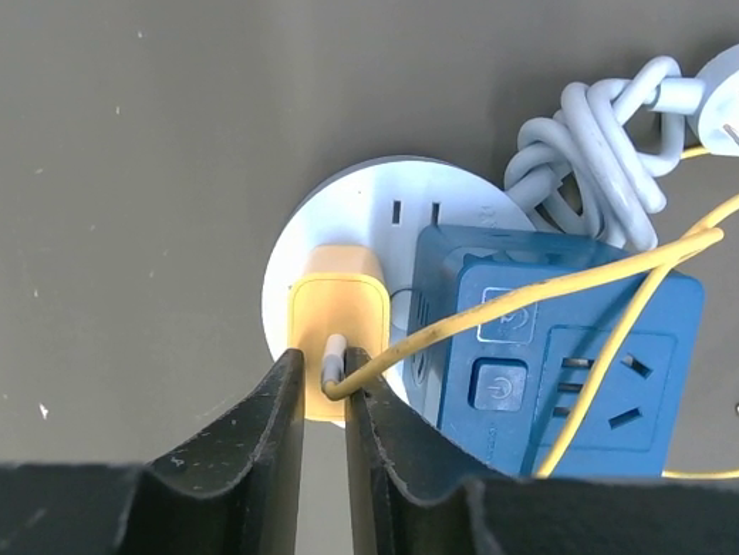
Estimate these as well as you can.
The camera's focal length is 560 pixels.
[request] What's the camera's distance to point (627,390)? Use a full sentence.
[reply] The z-distance from the camera to point (627,390) is 0.141 meters.
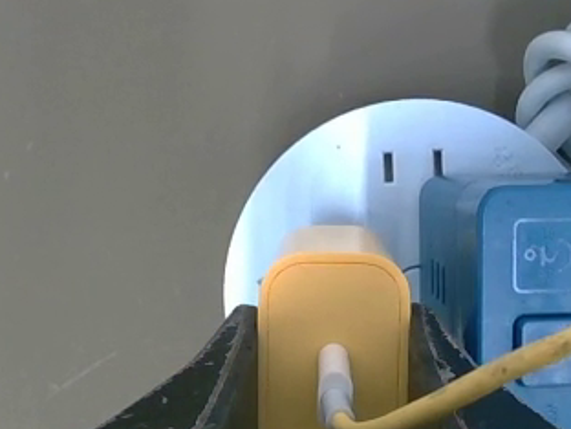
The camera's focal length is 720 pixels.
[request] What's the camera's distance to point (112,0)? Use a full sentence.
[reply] The z-distance from the camera to point (112,0) is 0.210 meters.
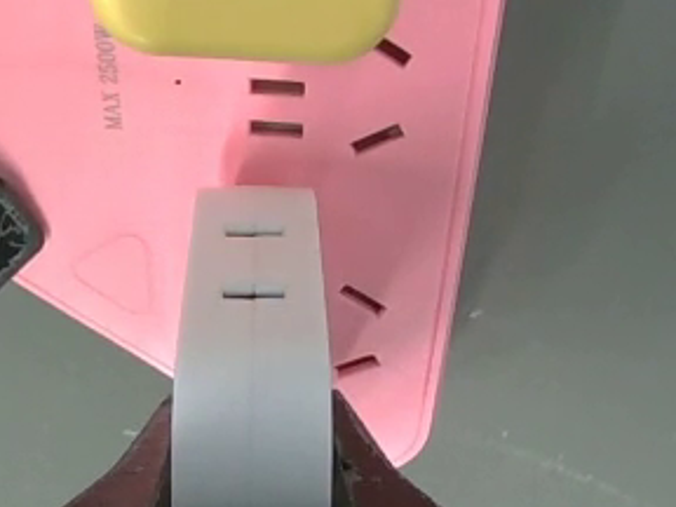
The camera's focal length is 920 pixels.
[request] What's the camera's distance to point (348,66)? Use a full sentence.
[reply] The z-distance from the camera to point (348,66) is 0.124 meters.
